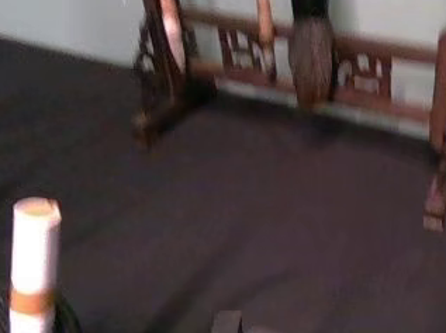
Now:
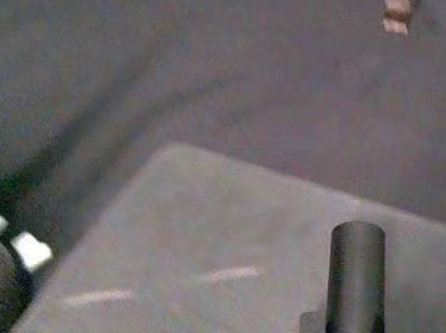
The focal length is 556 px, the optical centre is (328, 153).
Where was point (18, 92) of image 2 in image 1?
[125, 277]
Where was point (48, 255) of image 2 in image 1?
out of view
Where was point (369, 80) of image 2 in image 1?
[414, 273]
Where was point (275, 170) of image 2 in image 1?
out of view
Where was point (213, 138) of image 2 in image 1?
[287, 324]
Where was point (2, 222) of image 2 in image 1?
out of view
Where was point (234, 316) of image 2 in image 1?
out of view
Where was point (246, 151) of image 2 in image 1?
out of view
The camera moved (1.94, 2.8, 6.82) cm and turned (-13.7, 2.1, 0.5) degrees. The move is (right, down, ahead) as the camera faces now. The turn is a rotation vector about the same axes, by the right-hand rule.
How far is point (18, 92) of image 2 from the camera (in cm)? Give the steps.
Match in image 1: (125, 277)
Lens distortion: small
With the camera's turn undone = (125, 277) rotated by (13.7, -2.1, -0.5) degrees = (107, 145)
Disparity in x = 107 − 18 = 89 px
Pixels from centre = 107 − 328 = -221 px
Depth = (focal length × move right − pixels from centre × move ahead) / disparity = (556 × 1.94 − (-221) × 6.82) / 89 = (1078.64 − (-1507.22)) / 89 = 2585.86 / 89 = 29.1 cm
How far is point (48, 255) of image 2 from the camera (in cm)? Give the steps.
Match in image 1: out of view, so can't triangulate
Depth ≈ 22.6 cm
